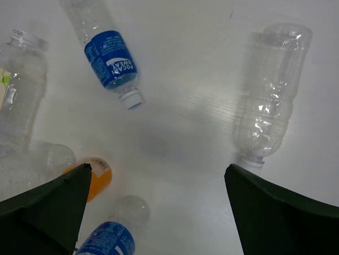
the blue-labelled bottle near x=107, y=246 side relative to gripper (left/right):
left
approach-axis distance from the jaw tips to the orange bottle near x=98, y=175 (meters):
0.107
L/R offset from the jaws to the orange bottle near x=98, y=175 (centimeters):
left 9.8
